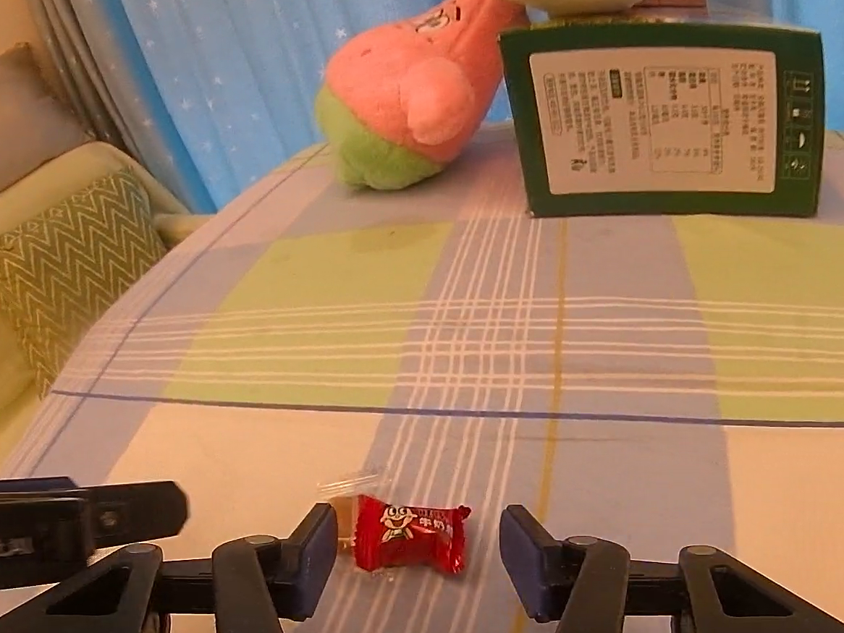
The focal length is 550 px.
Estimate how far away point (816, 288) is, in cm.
23.0
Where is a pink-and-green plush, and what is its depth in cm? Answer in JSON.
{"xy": [410, 103], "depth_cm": 34.7}
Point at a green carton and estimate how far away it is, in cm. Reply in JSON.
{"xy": [669, 122], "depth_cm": 27.1}
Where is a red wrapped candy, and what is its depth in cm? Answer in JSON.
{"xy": [408, 532], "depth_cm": 17.6}
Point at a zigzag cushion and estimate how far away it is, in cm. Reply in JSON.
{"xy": [67, 267], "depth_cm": 89.9}
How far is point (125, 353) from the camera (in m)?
0.347
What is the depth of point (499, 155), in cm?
43.6
